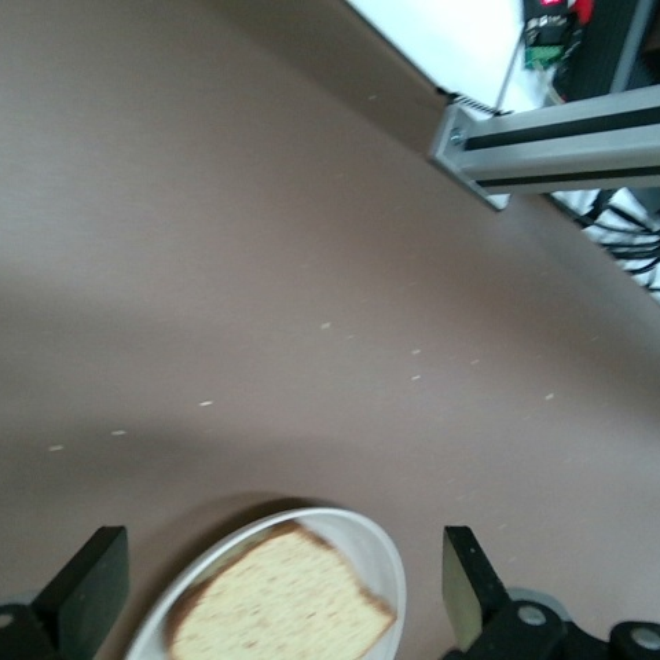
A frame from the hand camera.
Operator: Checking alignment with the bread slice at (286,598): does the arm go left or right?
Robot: Easy: left.
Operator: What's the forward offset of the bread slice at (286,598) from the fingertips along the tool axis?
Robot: Approx. 16.7 cm.
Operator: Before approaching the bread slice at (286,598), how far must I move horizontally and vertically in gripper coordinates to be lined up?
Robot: It's 1.2 cm left and 12.2 cm down.
